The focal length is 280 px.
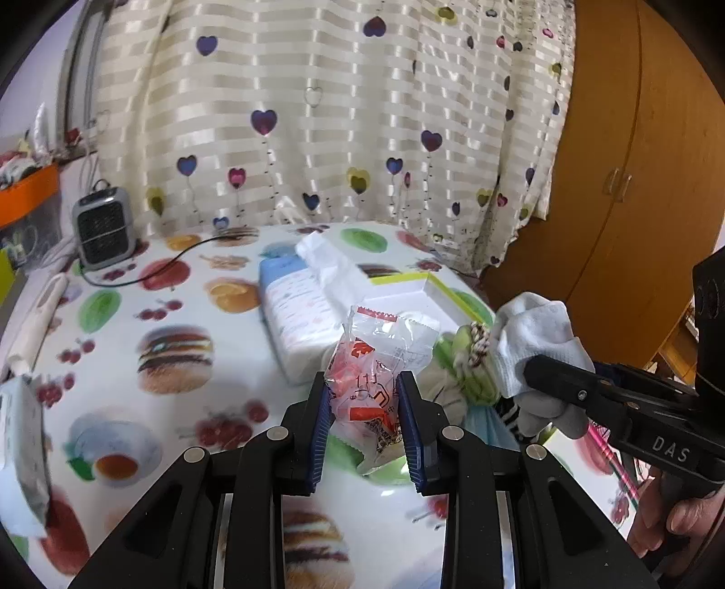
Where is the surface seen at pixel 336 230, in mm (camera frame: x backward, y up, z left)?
(-551, 158, 51)

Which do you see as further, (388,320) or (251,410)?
(251,410)

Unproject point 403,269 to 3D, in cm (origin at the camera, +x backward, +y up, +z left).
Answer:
(-47.0, 6.6, -7.2)

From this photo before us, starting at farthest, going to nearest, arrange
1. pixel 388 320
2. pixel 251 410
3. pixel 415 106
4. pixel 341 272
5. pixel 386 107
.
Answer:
pixel 415 106 → pixel 386 107 → pixel 341 272 → pixel 251 410 → pixel 388 320

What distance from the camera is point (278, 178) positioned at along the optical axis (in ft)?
1.98

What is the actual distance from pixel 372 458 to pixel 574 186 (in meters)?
1.06

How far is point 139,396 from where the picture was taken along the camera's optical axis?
20.0 cm

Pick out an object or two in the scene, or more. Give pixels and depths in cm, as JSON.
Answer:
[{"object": "packet", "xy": [372, 380], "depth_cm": 11.9}]

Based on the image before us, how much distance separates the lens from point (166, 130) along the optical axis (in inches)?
14.82

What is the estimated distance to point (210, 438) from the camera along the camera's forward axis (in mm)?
194

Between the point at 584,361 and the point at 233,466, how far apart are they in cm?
16.5

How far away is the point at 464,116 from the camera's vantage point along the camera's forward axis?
2.108 feet

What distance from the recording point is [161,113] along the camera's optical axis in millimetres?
346

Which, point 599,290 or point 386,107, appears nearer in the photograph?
point 386,107

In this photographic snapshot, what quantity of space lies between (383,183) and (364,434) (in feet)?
2.26

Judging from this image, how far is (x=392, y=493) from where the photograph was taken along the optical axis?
0.19 m

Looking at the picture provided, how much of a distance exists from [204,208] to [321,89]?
0.37 metres

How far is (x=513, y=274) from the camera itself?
1.01m
